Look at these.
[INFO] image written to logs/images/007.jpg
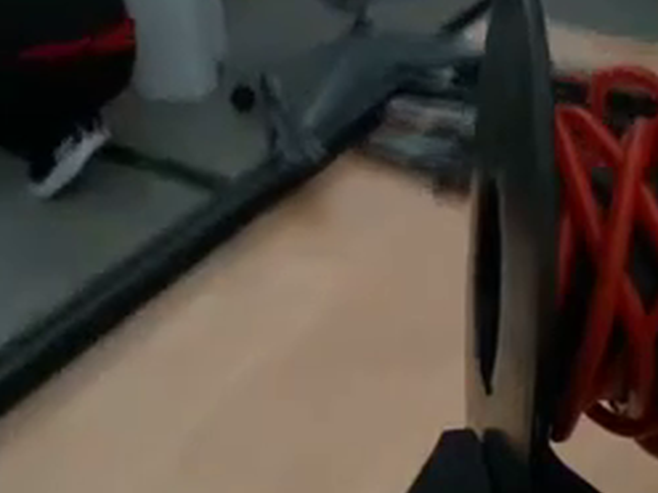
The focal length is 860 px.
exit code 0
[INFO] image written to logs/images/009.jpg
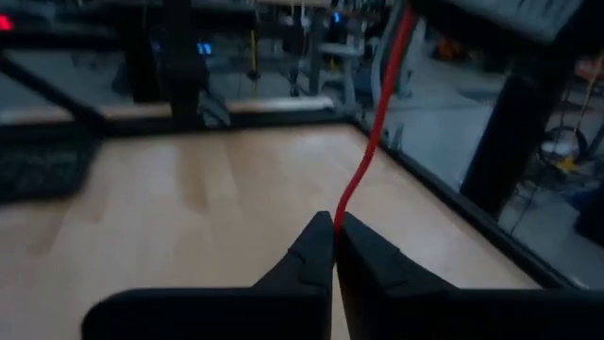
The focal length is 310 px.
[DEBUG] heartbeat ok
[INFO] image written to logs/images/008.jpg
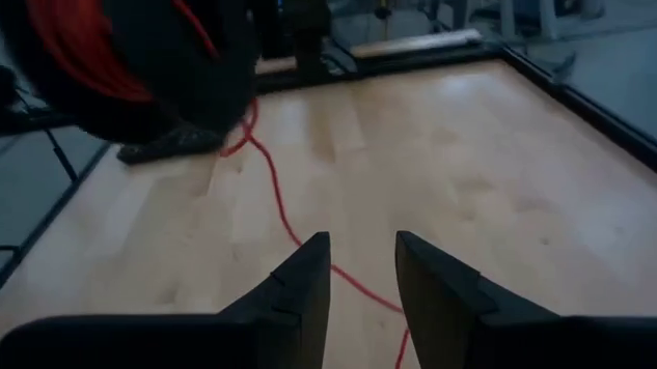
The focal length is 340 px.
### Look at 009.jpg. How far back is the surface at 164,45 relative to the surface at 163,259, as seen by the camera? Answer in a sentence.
The front-to-back separation from the surface at 163,259 back to the surface at 164,45 is 18.0cm.

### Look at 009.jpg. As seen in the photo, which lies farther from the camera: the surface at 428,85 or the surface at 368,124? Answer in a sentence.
As for the surface at 428,85 and the surface at 368,124, the farther away is the surface at 428,85.

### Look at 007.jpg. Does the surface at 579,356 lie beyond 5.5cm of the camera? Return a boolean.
true

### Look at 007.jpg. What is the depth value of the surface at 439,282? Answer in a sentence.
Seen from the camera, the surface at 439,282 lies at a depth of 45.5cm.

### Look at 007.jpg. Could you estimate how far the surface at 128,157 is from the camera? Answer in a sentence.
Along the camera's viewing axis, the surface at 128,157 is 231.3cm out.

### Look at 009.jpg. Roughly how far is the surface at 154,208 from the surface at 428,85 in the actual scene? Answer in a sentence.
From the surface at 154,208 to the surface at 428,85 it is 457.3cm.

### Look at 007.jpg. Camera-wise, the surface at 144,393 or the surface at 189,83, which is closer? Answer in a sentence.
From the camera's viewpoint, the closer of the surface at 144,393 and the surface at 189,83 is the surface at 144,393.

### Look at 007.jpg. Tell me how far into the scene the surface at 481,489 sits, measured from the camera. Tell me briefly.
From the lens, the surface at 481,489 is about 8.5cm away.

